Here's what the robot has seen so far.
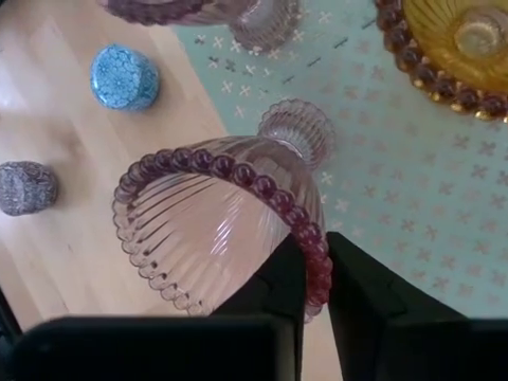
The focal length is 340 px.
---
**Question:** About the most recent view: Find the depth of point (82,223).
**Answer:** 424 mm

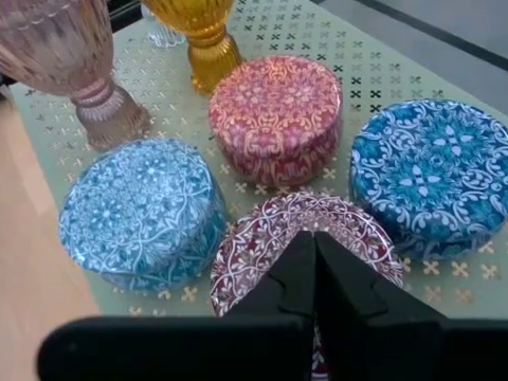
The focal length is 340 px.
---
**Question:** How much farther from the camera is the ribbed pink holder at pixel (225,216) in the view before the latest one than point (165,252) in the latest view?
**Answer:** 21 mm

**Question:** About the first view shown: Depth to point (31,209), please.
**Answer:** 412 mm

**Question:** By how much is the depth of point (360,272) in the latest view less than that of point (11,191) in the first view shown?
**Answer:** 327 mm

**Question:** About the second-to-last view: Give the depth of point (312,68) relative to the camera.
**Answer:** 174 mm

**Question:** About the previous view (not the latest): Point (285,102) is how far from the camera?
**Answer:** 175 mm

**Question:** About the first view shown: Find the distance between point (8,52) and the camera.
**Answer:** 446 mm

